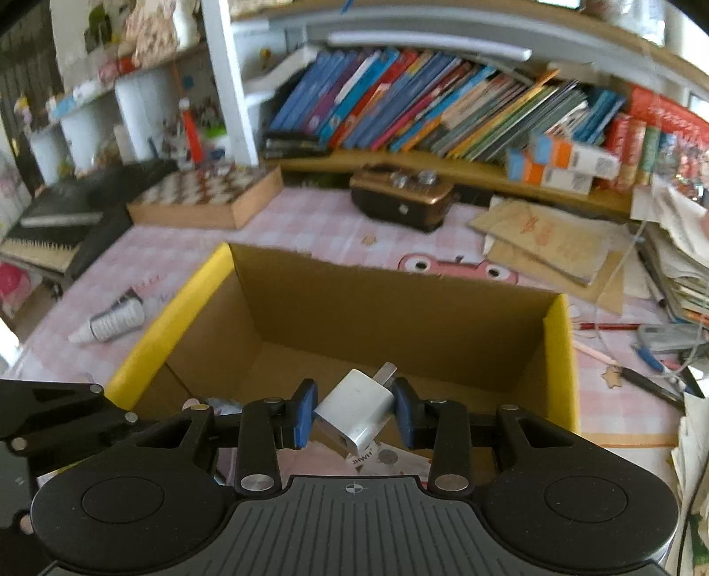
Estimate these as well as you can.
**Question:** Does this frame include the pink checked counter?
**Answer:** yes

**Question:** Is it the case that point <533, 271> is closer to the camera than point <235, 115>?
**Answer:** yes

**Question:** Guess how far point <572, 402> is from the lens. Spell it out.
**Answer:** five inches

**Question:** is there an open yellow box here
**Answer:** yes

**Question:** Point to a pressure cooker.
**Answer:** not found

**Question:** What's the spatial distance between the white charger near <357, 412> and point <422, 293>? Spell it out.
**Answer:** four inches

